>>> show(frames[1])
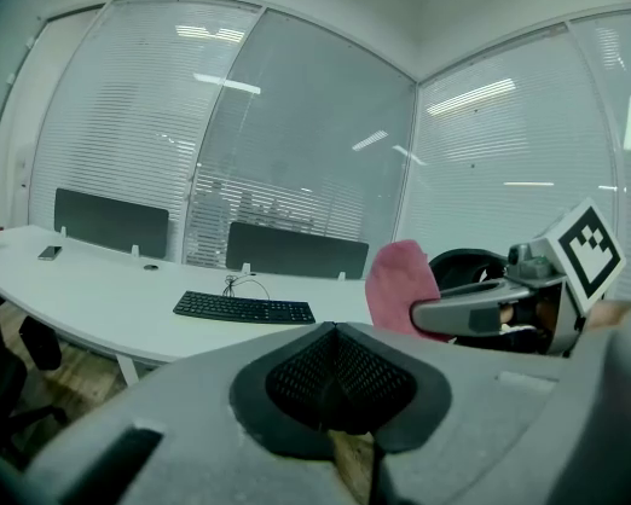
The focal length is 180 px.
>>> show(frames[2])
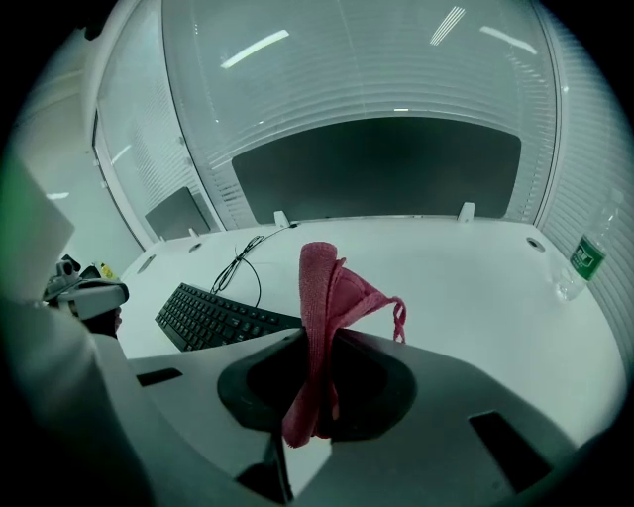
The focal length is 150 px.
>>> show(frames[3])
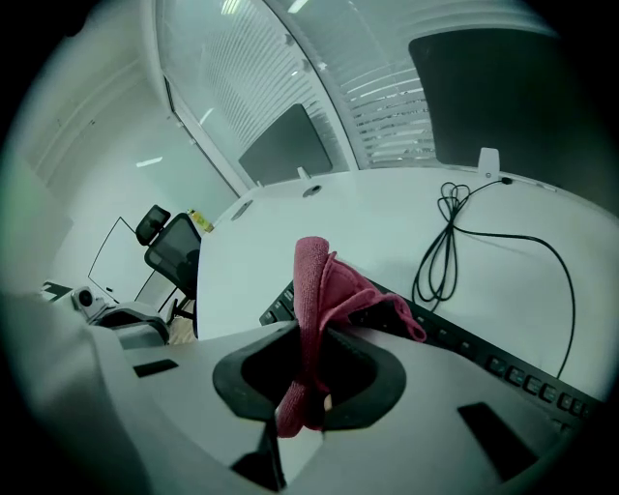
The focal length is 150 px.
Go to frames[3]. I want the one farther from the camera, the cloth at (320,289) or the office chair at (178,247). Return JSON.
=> {"result": "office chair"}
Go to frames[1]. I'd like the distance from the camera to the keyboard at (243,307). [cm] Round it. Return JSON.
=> {"result_cm": 59}
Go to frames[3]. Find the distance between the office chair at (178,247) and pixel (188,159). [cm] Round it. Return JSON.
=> {"result_cm": 152}
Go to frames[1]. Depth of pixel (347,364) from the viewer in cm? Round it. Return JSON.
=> {"result_cm": 9}
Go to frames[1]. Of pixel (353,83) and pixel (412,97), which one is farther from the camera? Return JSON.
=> {"result": "pixel (412,97)"}
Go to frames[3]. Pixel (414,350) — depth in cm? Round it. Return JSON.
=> {"result_cm": 5}
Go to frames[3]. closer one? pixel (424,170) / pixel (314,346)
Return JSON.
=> {"result": "pixel (314,346)"}
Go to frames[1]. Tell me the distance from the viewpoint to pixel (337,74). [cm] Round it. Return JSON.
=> {"result_cm": 81}
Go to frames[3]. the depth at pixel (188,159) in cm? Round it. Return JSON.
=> {"result_cm": 147}
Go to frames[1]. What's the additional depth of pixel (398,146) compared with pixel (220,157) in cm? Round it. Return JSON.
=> {"result_cm": 27}
